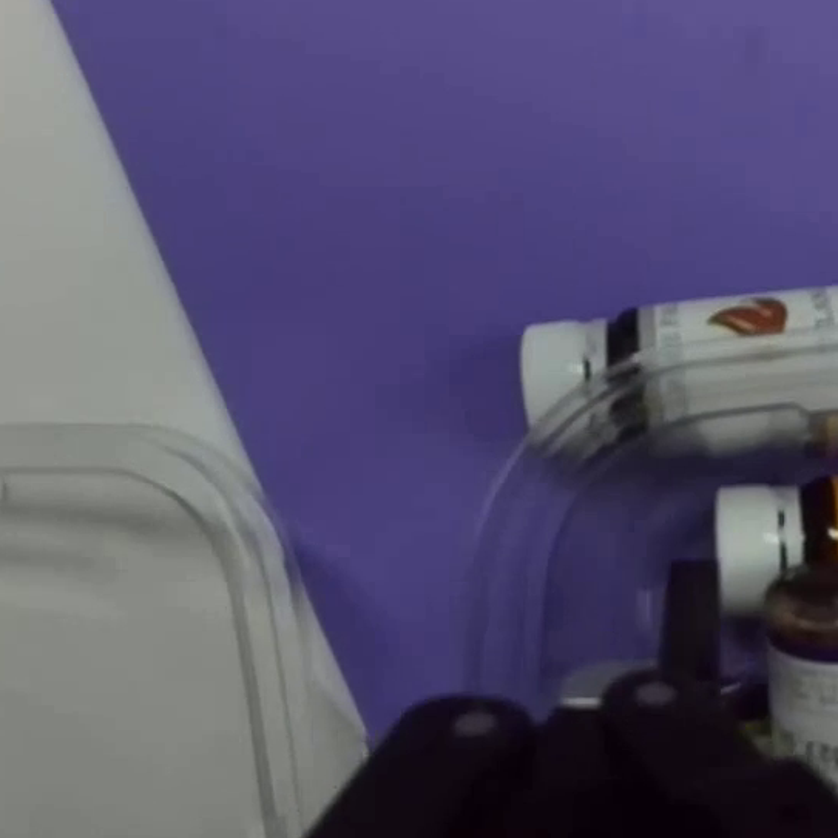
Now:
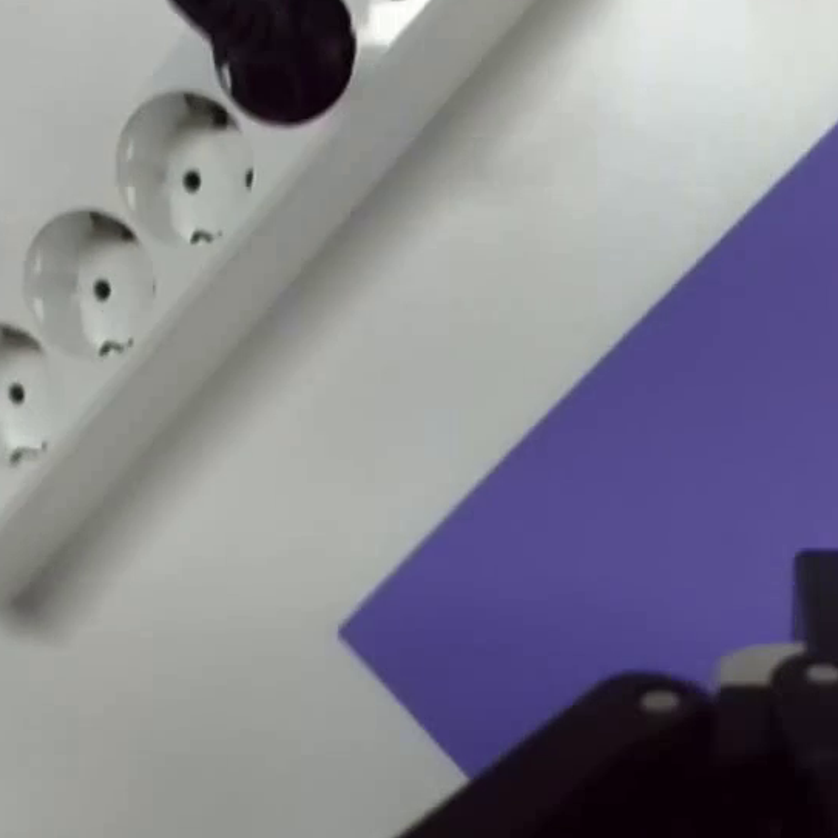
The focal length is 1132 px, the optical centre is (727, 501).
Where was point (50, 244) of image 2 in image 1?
out of view
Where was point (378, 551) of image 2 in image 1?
out of view
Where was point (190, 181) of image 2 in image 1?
out of view
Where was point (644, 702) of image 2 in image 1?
on the gripper
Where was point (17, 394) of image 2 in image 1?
out of view
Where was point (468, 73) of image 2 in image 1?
out of view
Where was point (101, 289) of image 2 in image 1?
out of view
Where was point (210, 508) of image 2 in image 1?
out of view
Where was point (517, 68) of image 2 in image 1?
out of view
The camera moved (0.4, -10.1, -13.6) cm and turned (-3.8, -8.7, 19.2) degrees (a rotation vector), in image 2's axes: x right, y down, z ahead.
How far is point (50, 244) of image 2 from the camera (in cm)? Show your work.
Match in image 1: out of view, so can't triangulate
Depth ≈ 31.5 cm
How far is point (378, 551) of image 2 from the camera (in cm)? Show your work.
Match in image 1: out of view, so can't triangulate
Depth ≈ 34.6 cm
